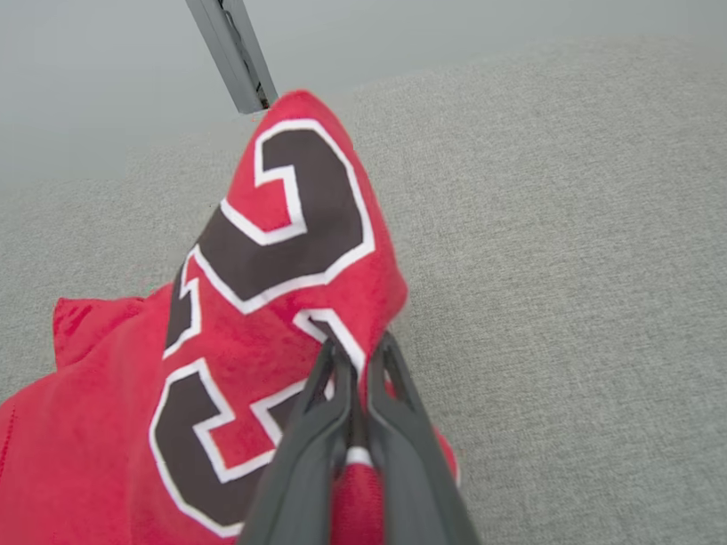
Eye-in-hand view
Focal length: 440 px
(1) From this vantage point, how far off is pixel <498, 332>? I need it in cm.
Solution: around 19.0 cm
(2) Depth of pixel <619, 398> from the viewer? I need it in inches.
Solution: around 6.4 in
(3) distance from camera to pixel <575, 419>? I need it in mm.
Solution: around 161 mm
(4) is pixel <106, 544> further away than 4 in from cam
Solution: yes
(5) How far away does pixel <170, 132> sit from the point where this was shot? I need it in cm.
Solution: around 67.4 cm
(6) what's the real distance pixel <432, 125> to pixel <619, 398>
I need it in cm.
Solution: around 20.9 cm
